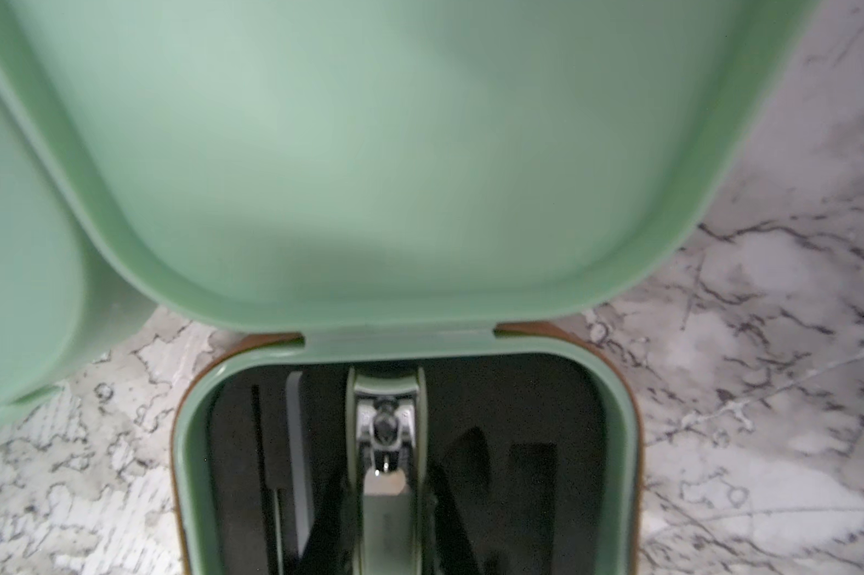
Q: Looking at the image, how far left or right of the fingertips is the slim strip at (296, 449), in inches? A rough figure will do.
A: Left: 1 in.
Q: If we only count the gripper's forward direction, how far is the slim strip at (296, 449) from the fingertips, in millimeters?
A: 5 mm.
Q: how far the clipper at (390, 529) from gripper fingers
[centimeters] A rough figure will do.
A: 1 cm.
